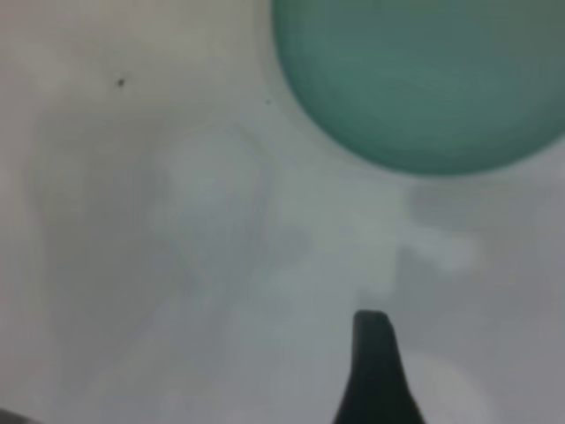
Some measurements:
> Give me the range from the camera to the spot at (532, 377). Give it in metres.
I'd estimate 0.313m.
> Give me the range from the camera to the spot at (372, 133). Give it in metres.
I'd estimate 0.334m.
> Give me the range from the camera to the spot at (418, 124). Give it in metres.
I'd estimate 0.329m.
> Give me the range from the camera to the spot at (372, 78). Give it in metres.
I'd estimate 0.336m.
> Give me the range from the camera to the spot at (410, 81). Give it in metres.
I'd estimate 0.331m.
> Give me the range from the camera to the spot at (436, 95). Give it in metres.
I'd estimate 0.328m.
